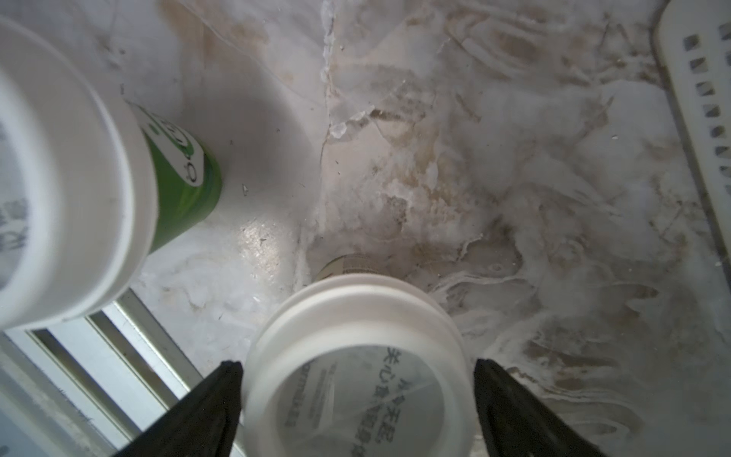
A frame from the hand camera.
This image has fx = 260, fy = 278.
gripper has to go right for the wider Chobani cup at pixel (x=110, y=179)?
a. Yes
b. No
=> b
